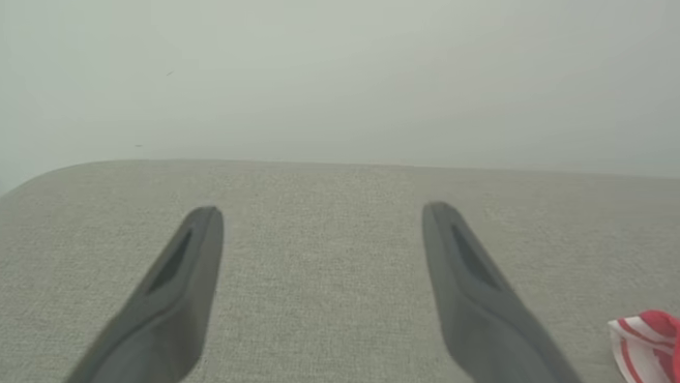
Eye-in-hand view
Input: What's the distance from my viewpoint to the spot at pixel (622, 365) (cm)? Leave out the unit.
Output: 28.1
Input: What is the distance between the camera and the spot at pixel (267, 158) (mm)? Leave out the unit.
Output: 740
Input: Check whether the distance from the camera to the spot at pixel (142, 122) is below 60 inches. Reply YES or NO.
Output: YES.
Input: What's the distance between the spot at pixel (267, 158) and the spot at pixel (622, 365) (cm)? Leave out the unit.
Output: 54.9
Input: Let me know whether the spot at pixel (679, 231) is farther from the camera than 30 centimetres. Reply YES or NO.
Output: YES.
